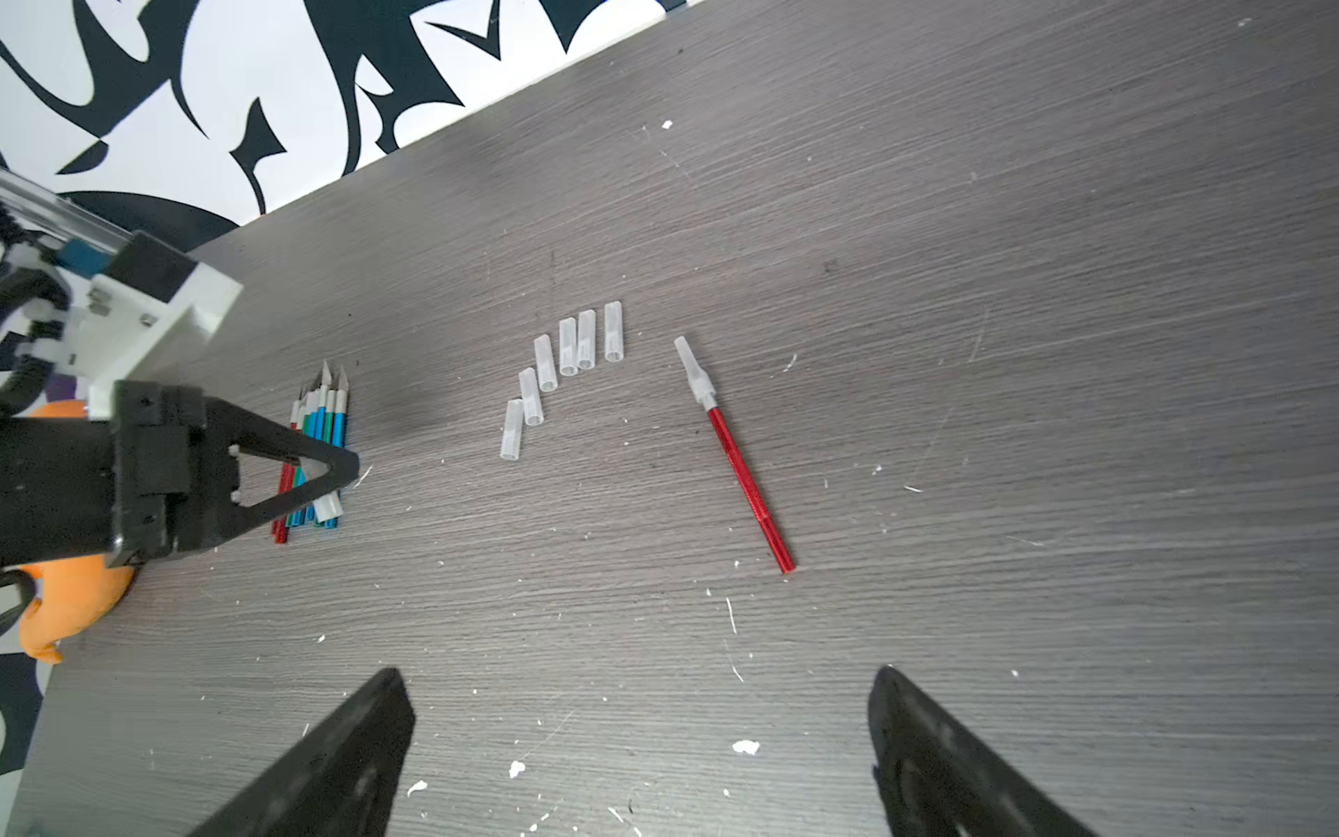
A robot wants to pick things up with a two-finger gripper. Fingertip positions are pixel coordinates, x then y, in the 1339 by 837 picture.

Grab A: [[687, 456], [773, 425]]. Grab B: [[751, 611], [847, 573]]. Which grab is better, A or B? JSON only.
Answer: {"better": "A", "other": "misses"}

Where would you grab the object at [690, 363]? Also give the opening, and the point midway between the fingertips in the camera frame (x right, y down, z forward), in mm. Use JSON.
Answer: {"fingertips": [[690, 461], [769, 418]], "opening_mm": 53, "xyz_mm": [49, 10, 280]}

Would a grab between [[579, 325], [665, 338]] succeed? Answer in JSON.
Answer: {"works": false, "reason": "blocked"}

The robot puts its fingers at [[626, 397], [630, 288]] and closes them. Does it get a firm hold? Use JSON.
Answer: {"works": false, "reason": "slips"}

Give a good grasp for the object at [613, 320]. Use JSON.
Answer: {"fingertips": [[614, 282], [619, 386]]}

